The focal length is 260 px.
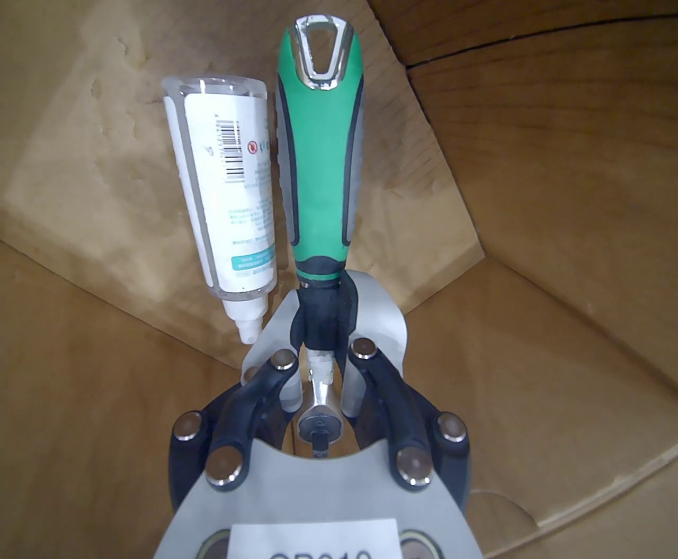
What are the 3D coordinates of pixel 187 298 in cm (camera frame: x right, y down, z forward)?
(-9.6, 1.3, 17.2)

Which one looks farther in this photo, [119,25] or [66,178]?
[66,178]

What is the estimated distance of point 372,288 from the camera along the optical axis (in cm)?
10.5

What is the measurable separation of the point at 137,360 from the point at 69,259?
7.8 cm

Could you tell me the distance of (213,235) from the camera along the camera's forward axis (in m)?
0.122

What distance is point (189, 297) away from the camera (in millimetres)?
172

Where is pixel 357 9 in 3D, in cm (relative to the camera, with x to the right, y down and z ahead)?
(1.3, -12.3, 10.6)

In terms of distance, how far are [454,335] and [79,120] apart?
25.4 cm

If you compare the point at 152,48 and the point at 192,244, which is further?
the point at 192,244

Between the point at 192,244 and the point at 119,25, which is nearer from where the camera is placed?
the point at 119,25

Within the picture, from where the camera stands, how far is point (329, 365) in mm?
122

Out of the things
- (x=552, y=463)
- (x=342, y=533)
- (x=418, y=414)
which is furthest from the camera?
(x=552, y=463)

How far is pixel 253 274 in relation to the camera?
0.446 feet

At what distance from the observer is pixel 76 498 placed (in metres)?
0.106

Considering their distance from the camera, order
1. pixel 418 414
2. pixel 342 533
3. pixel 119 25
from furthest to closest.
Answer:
pixel 119 25, pixel 418 414, pixel 342 533

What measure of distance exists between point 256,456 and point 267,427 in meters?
0.015

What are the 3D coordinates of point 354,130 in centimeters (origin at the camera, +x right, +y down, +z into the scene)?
(0.8, -4.9, 8.2)

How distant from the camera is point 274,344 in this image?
93mm

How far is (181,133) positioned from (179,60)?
4.0 cm

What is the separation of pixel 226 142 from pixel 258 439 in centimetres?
10.6

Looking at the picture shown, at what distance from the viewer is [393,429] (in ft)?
0.204

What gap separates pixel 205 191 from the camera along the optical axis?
0.111m

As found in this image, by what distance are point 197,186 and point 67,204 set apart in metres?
0.081
